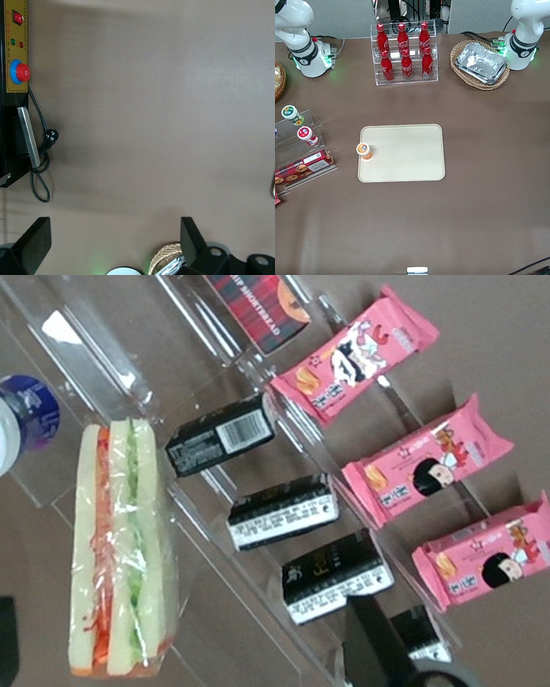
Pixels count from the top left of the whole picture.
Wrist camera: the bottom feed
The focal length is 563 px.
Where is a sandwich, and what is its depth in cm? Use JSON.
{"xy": [124, 549], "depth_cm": 30.6}
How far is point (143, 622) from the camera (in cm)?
28.9
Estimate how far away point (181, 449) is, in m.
0.373
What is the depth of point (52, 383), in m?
0.372
